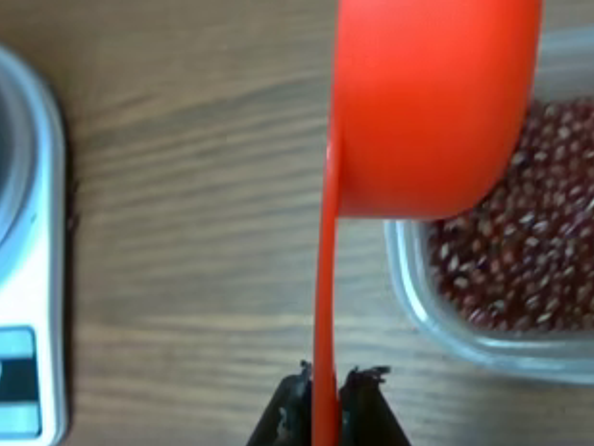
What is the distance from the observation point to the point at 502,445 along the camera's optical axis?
0.897 ft

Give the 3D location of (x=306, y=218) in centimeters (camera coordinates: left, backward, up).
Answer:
(-0.5, -31.0, 0.3)

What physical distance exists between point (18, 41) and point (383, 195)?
1.133 feet

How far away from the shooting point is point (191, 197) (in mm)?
329

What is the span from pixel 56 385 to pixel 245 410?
95mm

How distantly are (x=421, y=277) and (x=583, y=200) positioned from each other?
8.2cm

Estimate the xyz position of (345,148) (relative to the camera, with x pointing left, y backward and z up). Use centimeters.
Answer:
(-0.7, -8.5, 1.0)

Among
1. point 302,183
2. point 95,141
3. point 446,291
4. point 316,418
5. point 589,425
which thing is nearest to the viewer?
point 316,418

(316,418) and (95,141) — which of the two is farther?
(95,141)

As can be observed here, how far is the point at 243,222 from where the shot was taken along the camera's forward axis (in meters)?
0.319

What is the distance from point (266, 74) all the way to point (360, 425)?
0.884ft

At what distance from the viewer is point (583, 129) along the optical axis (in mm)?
244

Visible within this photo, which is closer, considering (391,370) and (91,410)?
(391,370)

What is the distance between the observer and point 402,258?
22.1 centimetres

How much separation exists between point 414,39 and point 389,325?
0.747 ft

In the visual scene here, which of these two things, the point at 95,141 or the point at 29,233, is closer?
the point at 29,233

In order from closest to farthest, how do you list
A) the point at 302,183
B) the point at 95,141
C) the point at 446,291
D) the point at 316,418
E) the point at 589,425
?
1. the point at 316,418
2. the point at 446,291
3. the point at 589,425
4. the point at 302,183
5. the point at 95,141

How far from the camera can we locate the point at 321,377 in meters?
0.082

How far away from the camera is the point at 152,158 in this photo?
338 mm

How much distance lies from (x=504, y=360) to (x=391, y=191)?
0.455ft

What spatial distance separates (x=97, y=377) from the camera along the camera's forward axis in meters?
0.333

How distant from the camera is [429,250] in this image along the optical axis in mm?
235

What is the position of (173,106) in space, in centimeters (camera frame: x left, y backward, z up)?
(6.5, -33.7, 6.3)
